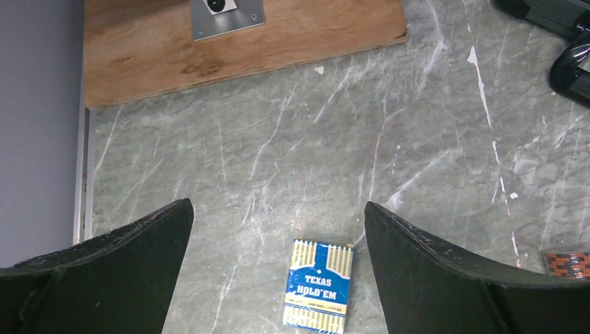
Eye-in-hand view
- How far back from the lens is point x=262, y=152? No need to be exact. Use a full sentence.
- The photo places point x=262, y=152 at a depth of 39 cm.
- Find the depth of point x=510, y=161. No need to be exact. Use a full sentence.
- The distance between the lens and point x=510, y=161 is 34 cm.
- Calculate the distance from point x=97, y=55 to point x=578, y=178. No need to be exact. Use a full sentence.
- The distance of point x=97, y=55 from point x=578, y=178 is about 61 cm.
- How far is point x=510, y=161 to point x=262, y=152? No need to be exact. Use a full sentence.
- A straight line from point x=510, y=161 to point x=262, y=152 would be 28 cm long.
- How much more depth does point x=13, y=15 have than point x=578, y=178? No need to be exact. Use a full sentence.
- Relative to point x=578, y=178, point x=13, y=15 is further back by 8 cm.
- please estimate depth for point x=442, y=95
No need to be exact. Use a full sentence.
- Seen from the camera, point x=442, y=95 lies at a depth of 36 cm.
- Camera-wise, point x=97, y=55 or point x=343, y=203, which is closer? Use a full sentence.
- In the comparison between point x=97, y=55 and point x=343, y=203, the closer to the camera is point x=343, y=203.
